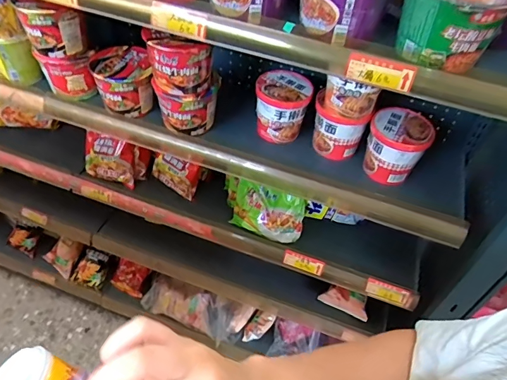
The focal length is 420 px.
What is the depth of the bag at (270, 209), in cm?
101.8
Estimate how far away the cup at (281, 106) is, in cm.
87.7
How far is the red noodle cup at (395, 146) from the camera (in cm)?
82.3
